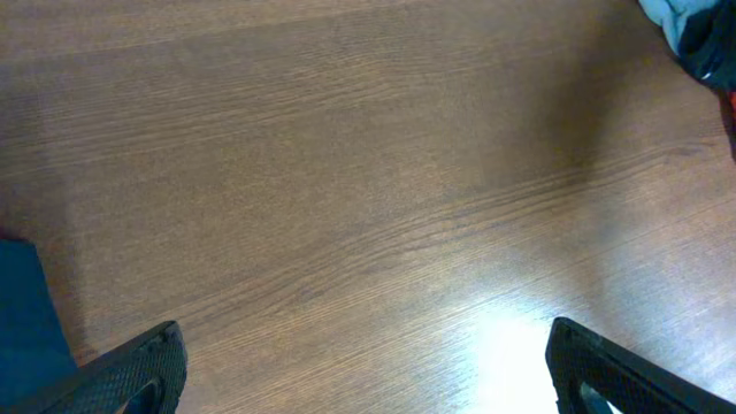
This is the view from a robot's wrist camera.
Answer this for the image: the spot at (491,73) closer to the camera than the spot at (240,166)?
no
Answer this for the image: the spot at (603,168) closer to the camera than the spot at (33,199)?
no
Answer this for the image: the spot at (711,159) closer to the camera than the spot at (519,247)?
no
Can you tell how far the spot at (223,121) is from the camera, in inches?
13.7
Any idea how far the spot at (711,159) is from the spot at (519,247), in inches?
13.1
